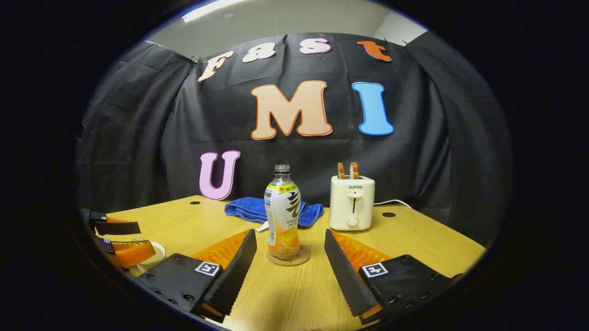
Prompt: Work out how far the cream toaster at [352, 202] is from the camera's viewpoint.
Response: 14.1 in

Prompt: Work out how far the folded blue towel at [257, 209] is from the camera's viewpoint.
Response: 20.2 in

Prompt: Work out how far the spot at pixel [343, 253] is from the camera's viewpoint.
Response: 3.7 in

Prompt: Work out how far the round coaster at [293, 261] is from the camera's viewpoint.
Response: 9.5 in

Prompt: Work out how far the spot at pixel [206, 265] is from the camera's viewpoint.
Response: 2.4 in

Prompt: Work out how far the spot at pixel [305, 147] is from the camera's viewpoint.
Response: 24.9 in

